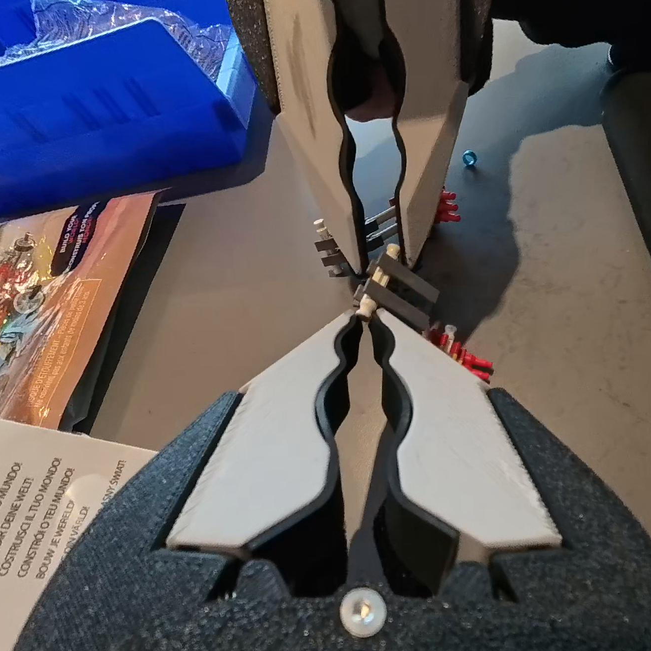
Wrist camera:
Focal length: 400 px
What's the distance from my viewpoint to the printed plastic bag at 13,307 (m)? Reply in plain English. The printed plastic bag at 13,307 has a depth from the camera of 0.318 m.
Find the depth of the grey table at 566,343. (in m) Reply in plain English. In this image, the depth of the grey table at 566,343 is roughly 0.182 m.
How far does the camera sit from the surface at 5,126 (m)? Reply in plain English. The depth at the surface at 5,126 is 0.326 m.
